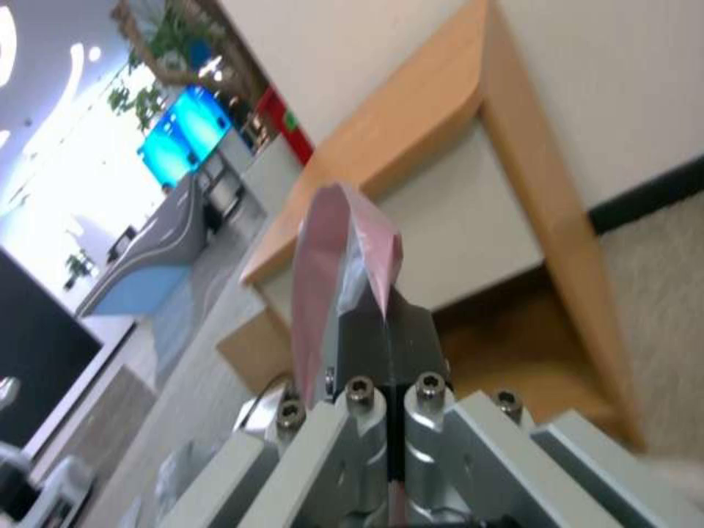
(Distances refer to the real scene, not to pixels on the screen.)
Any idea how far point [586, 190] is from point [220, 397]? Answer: 151.3 centimeters
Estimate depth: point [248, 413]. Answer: 125.0 centimeters
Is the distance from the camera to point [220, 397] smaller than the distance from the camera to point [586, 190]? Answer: No
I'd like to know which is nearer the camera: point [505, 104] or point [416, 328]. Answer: Point [416, 328]
